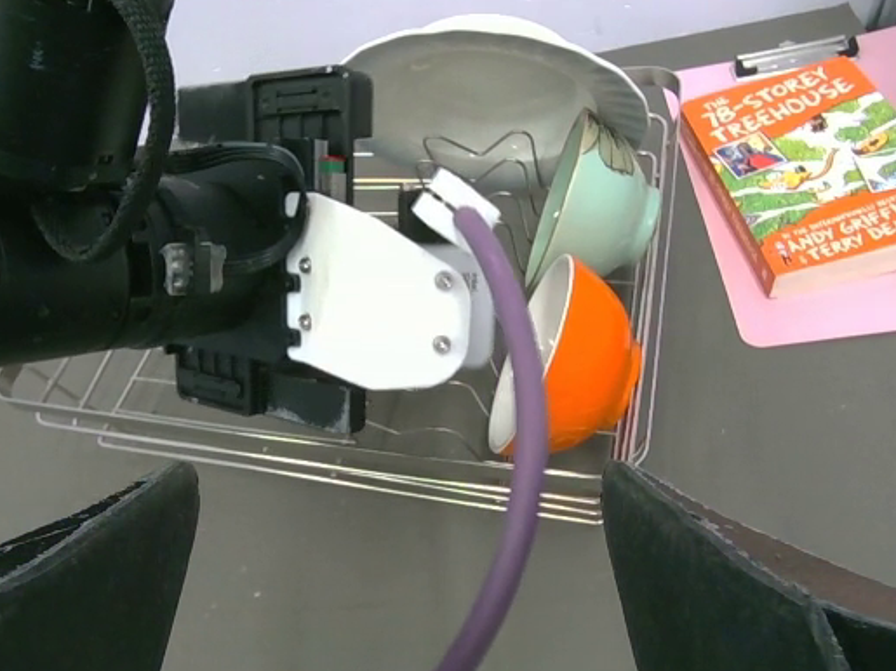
the plate located at (468, 80) distance along gripper axis:
34.0 cm
L/R of the plate located at (468, 80) w.r.t. gripper:
right
the orange bowl located at (580, 320) lateral offset:
8.5 cm to the right
